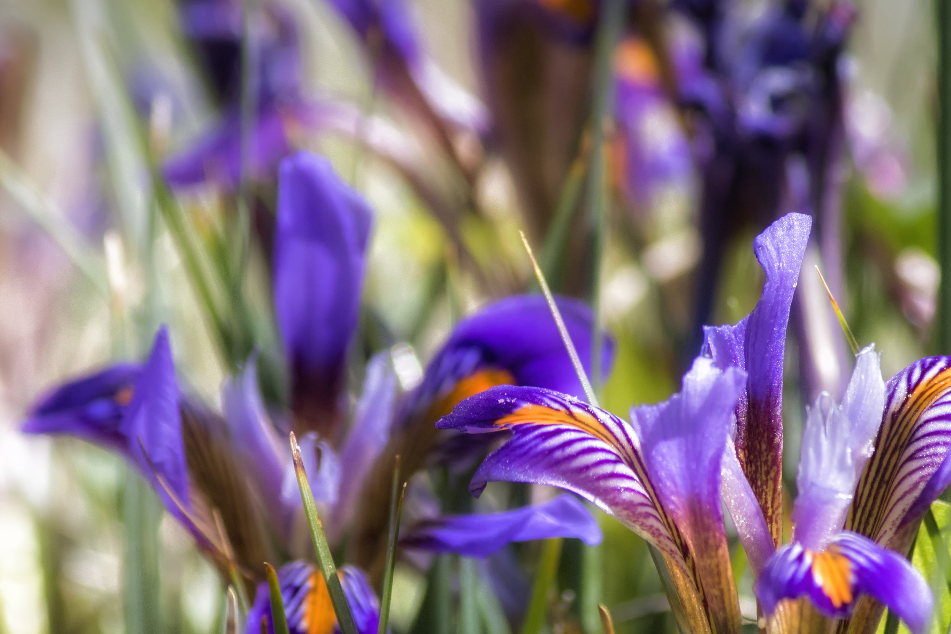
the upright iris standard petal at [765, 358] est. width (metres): 0.008
